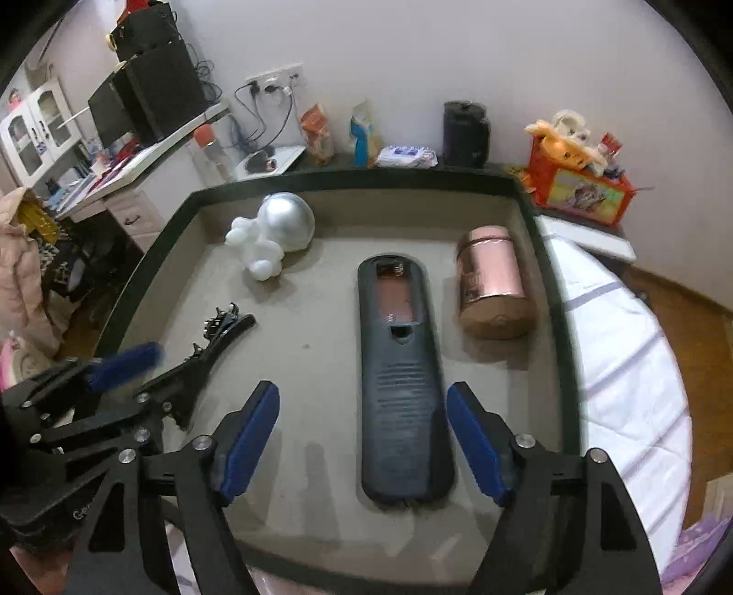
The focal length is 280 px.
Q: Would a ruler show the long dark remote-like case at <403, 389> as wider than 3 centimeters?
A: yes
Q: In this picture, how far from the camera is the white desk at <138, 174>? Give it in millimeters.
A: I'd say 578 millimeters.
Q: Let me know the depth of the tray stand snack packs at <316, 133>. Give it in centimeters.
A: Maybe 80.4 centimeters.
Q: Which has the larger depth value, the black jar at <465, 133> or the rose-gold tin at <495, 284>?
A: Probably the black jar.
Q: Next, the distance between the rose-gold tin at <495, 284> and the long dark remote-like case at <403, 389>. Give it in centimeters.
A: The distance is about 7.1 centimeters.
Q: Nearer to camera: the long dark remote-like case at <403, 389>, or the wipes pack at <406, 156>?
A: The long dark remote-like case.
